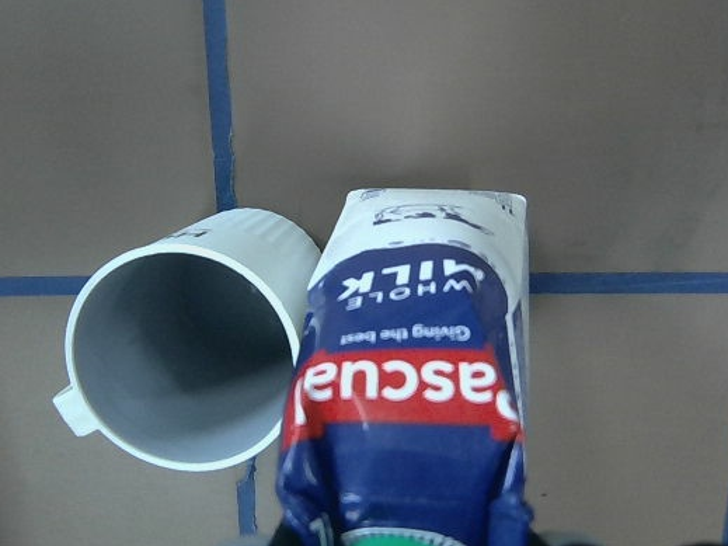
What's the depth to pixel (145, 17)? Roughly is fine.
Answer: 11 inches
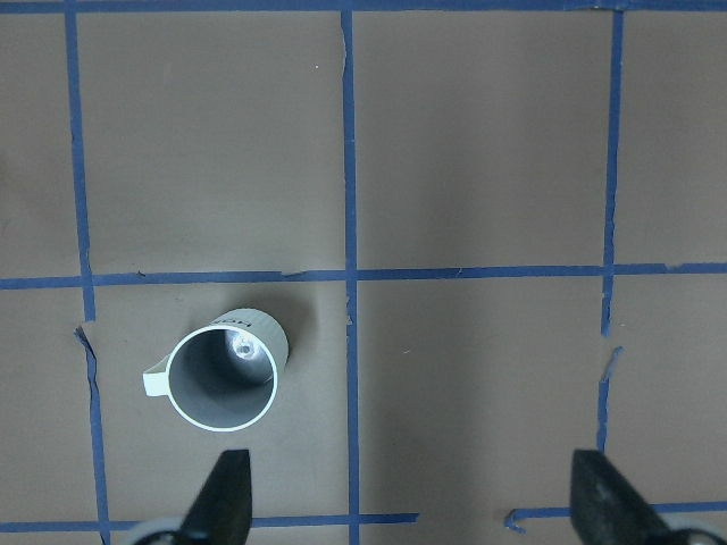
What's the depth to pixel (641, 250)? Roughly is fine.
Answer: 19 inches
